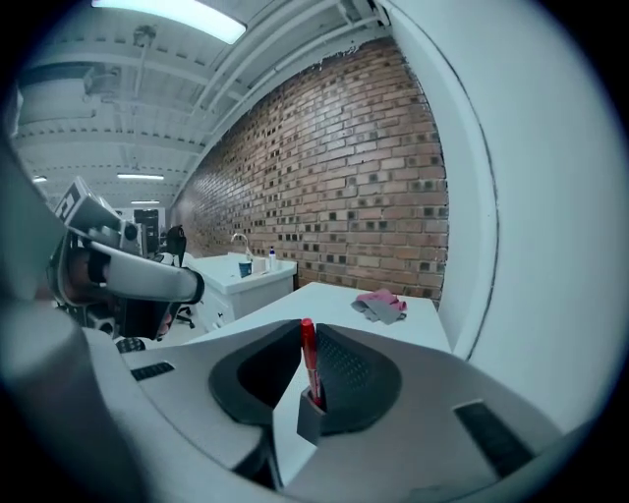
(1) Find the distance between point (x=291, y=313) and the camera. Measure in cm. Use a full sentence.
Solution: The photo places point (x=291, y=313) at a depth of 49.1 cm.
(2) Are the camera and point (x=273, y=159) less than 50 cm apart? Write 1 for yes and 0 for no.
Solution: 0
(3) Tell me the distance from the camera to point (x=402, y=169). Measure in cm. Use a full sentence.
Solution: In camera coordinates, point (x=402, y=169) has a depth of 59.3 cm.
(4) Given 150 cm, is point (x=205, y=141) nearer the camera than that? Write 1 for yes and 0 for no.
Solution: 0
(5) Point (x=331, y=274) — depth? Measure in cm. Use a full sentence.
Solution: In camera coordinates, point (x=331, y=274) has a depth of 86.2 cm.
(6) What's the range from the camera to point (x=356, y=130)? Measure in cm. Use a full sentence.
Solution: The photo places point (x=356, y=130) at a depth of 68.3 cm.
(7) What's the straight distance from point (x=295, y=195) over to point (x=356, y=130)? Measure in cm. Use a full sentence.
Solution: The 3D distance between point (x=295, y=195) and point (x=356, y=130) comes to 55.3 cm.
